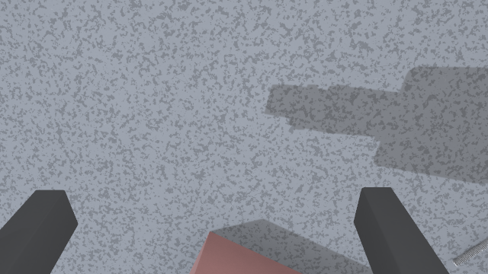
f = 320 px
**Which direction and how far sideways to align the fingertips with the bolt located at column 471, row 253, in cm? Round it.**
right 15 centimetres

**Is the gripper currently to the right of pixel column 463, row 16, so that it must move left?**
no

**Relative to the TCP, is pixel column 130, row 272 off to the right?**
no

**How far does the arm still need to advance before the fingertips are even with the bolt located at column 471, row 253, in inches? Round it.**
2 inches

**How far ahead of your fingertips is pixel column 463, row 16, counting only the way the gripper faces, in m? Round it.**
0.11 metres

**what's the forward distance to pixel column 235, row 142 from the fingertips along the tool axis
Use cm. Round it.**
9 centimetres

